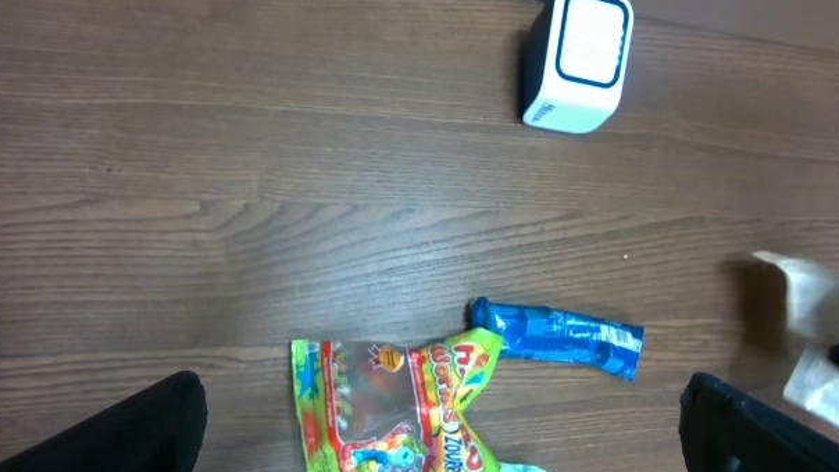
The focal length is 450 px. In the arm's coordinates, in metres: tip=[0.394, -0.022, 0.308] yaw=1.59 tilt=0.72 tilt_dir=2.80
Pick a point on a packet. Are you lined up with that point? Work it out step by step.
Packet: pixel (384, 394)
Where the gripper would land, going straight down: (328, 348)
Offset right in the image ~ 0.044 m
Offset up in the image ~ -0.036 m
Image right, in the arm's axes = (cos(yaw), sin(yaw)) = (cos(1.59), sin(1.59)) = (-0.019, 1.000)
Image up, in the arm's axes = (-sin(yaw), cos(yaw)) = (-1.000, -0.019)
Move = offset right * image right + offset up * image up = 0.044 * (-0.019, 1.000) + (-0.036) * (-1.000, -0.019) = (0.035, 0.045) m
Goal = tip + move = (0.394, -0.022) + (0.035, 0.045) = (0.429, 0.023) m
Distance to move = sqrt(0.035**2 + 0.045**2) = 0.057 m
Lined up (within 0.02 m)? 0.057 >= 0.02, so no
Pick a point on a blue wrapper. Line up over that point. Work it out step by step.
Blue wrapper: pixel (550, 335)
Where the gripper would land, going straight down: (328, 348)
Offset right in the image ~ 0.199 m
Offset up in the image ~ 0.012 m
Image right, in the arm's axes = (cos(yaw), sin(yaw)) = (cos(1.59), sin(1.59)) = (-0.019, 1.000)
Image up, in the arm's axes = (-sin(yaw), cos(yaw)) = (-1.000, -0.019)
Move = offset right * image right + offset up * image up = 0.199 * (-0.019, 1.000) + 0.012 * (-1.000, -0.019) = (-0.016, 0.199) m
Goal = tip + move = (0.394, -0.022) + (-0.016, 0.199) = (0.378, 0.177) m
Distance to move = sqrt((-0.016)**2 + 0.199**2) = 0.200 m
Lined up before the move (within 0.02 m)? 0.200 >= 0.02, so no
